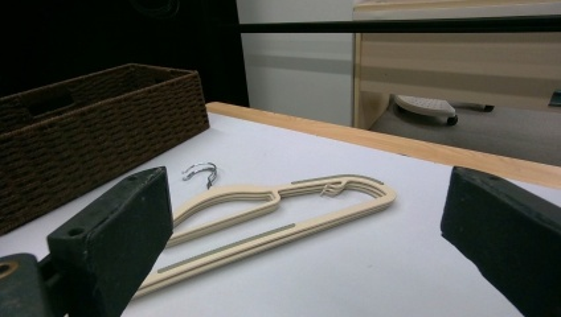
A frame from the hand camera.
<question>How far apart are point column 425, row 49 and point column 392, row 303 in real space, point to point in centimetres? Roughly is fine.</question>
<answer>131</answer>
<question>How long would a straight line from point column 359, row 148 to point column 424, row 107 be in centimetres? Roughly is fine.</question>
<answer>150</answer>
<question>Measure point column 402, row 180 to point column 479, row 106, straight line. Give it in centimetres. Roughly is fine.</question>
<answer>196</answer>
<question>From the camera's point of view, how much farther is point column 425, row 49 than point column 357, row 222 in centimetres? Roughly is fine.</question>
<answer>94</answer>
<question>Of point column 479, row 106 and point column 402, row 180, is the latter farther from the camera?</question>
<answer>Nope.</answer>
